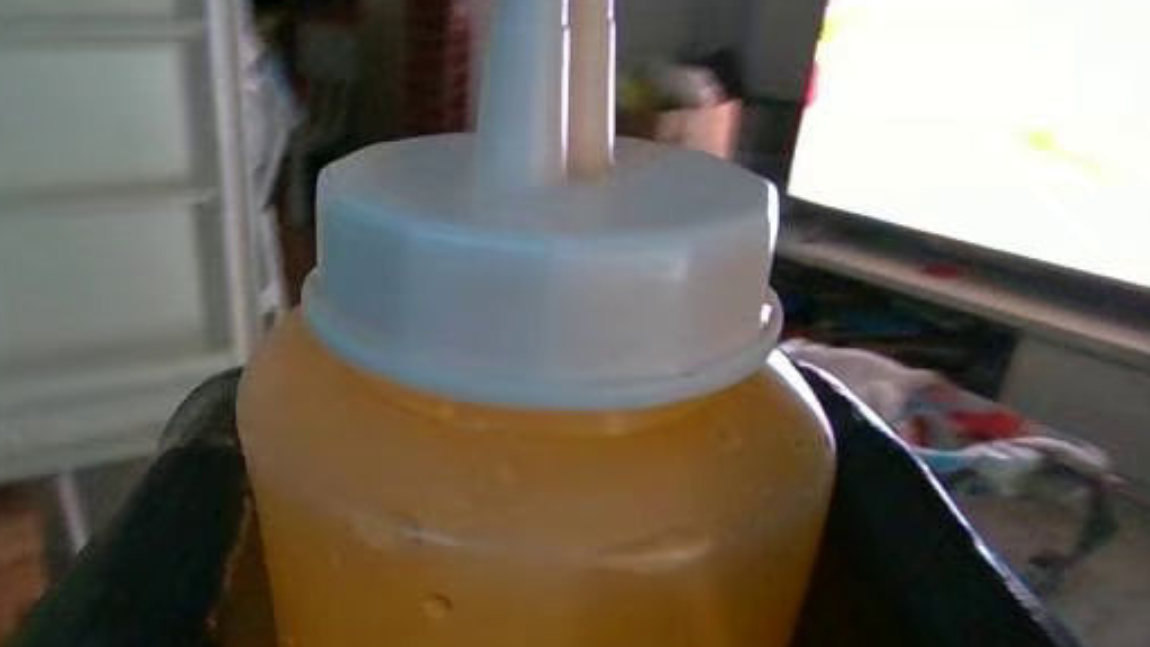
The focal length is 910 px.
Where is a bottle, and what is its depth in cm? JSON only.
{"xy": [540, 454], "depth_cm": 6.1}
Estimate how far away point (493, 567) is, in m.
0.059
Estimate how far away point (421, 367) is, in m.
0.061
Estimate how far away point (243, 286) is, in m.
1.088
